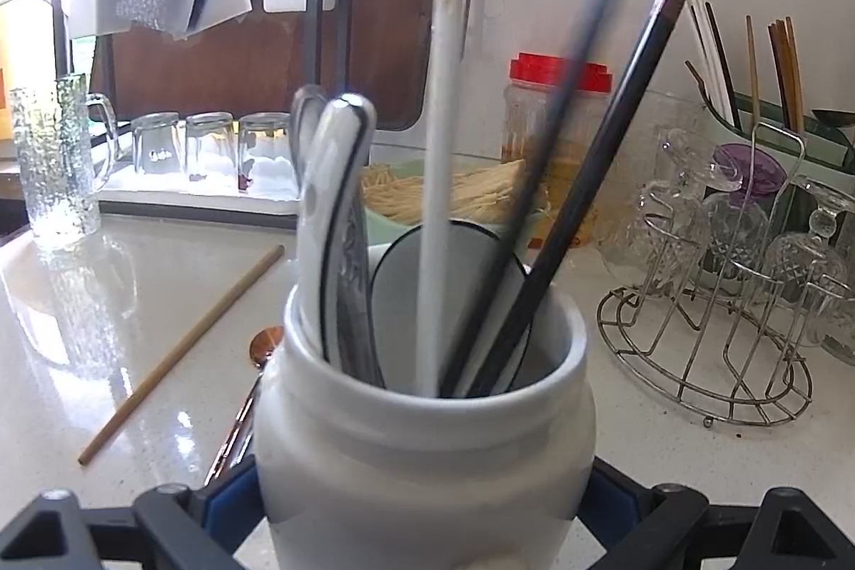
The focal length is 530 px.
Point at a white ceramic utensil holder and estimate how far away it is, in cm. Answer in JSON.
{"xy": [395, 499], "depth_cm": 8.5}
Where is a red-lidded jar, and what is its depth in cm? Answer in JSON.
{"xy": [534, 74], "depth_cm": 41.1}
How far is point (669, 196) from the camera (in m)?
0.322
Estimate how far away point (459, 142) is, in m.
0.549
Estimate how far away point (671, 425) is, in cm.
27.8
